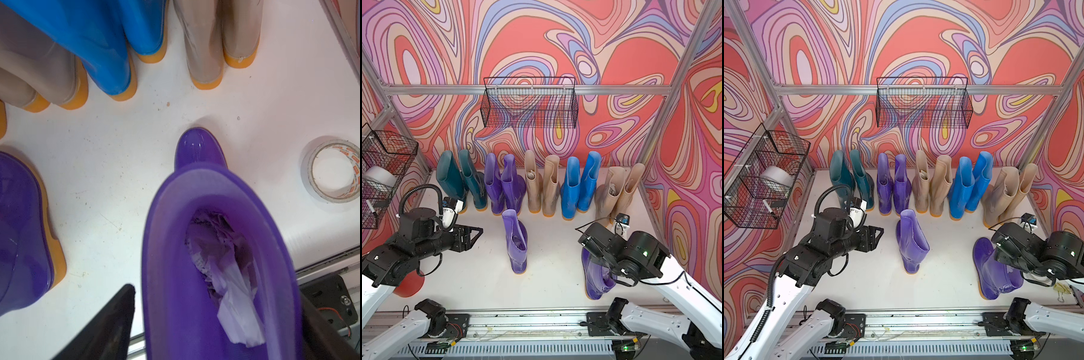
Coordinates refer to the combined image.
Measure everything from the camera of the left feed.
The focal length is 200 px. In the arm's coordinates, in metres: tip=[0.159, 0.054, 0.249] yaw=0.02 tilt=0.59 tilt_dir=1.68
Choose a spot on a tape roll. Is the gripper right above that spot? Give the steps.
Tape roll: at (336, 169)
Where the gripper would land: (219, 231)
Error right in the picture ≈ 0.193 m
Error up in the picture ≈ 0.095 m
Picture right, in the arm's axes = (cos(yaw), sin(yaw)) = (cos(0.02), sin(0.02)) = (1.000, 0.020)
Picture up, in the arm's axes = (-sin(yaw), cos(yaw)) = (-0.020, 1.000)
Move = error right × picture right + error up × picture up = 0.193 × (1.000, 0.020) + 0.095 × (-0.020, 1.000) = (0.191, 0.099) m
Target = tip + move = (0.159, 0.054) + (0.191, 0.099) = (0.350, 0.153) m
Length of the move = √(0.191² + 0.099²) = 0.215 m
Lined up (within 0.02 m)? 0.215 ≥ 0.02, so no
